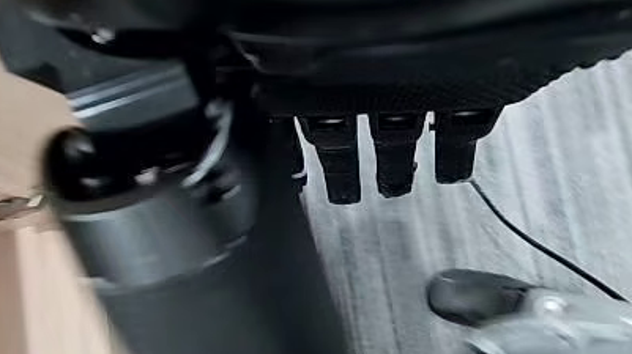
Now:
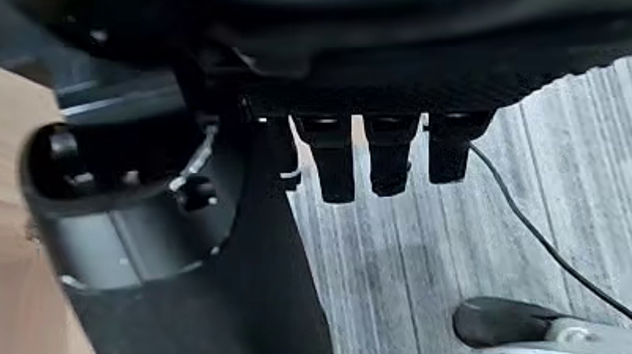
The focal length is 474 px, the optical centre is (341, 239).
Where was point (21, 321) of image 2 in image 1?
out of view
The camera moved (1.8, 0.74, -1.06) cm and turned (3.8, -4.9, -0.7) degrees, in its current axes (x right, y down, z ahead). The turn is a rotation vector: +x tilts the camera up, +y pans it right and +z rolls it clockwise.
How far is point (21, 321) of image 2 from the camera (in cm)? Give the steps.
Match in image 1: out of view, so can't triangulate
Depth by eye ≈ 51.9 cm
